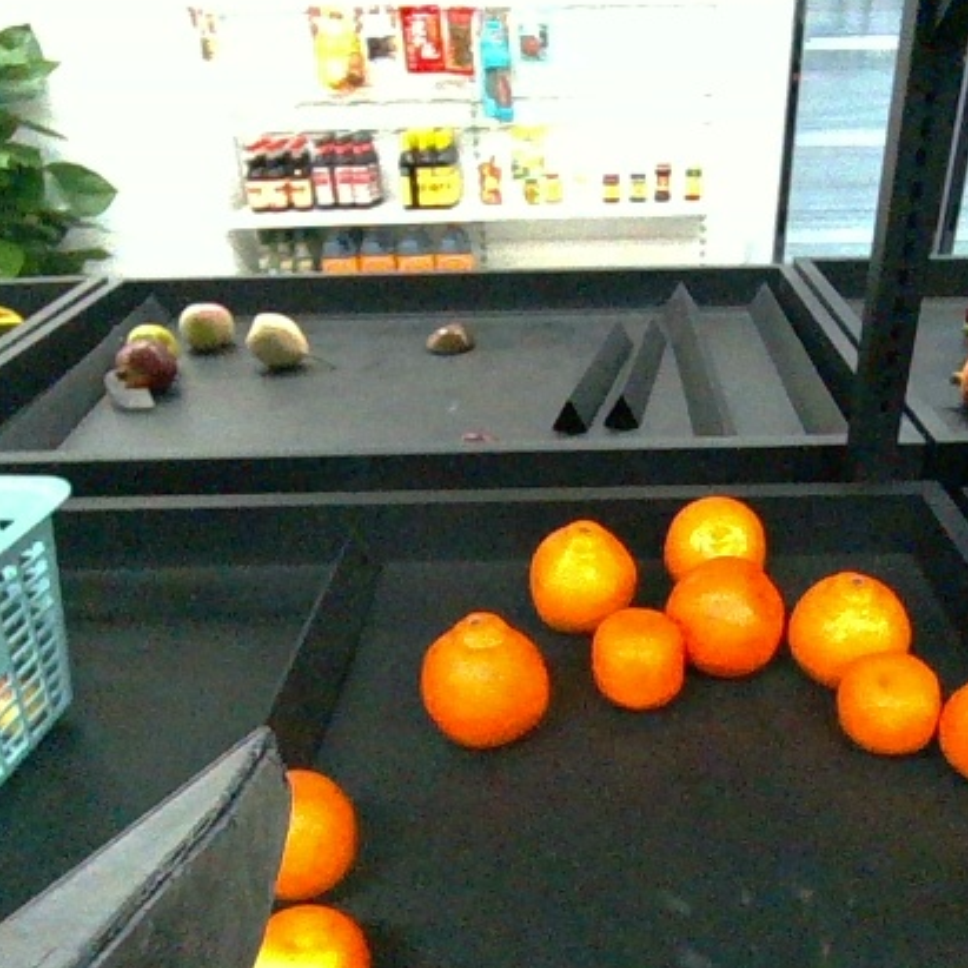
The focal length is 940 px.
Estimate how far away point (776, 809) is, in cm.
65.8
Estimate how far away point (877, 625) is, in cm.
72.7
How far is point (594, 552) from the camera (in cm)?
81.4
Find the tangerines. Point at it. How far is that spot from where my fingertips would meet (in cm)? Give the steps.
Where the fingertips would meet: at (653, 754), depth ≈ 10.0 cm
Tangerines: at (637, 641), depth ≈ 72.9 cm
Forward = object depth - fingertip depth = 72.9 - 10.0 = 62.9 cm
Right of the fingertips ≈ 3.7 cm
Down from the fingertips ≈ 5.3 cm
Distance = √(forward² + right² + down²) = √(62.9² + 3.7² + 5.3²) = 63.2 cm
